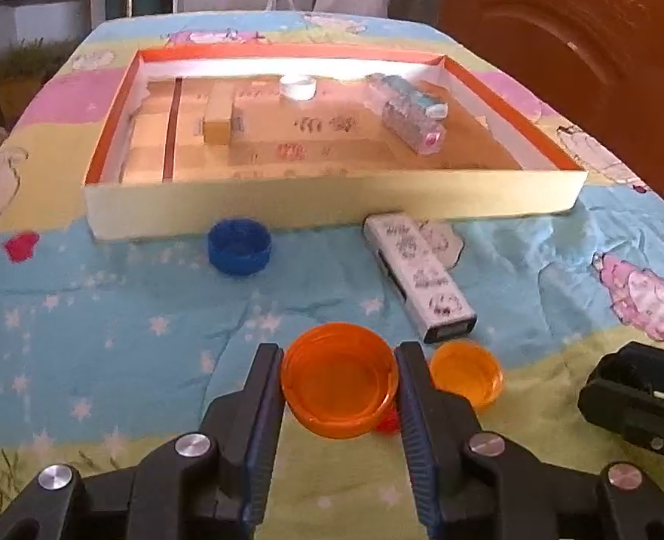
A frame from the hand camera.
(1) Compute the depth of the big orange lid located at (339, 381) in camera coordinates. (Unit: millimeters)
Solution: 121
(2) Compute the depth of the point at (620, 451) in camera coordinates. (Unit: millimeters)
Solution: 157
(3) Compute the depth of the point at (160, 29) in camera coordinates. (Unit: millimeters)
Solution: 524
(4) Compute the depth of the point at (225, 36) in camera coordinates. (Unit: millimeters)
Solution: 508
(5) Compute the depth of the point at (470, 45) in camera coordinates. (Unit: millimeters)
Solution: 978
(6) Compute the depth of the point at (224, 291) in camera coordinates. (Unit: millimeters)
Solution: 203
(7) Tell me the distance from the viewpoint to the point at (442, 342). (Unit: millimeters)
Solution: 197
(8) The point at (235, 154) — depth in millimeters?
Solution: 284
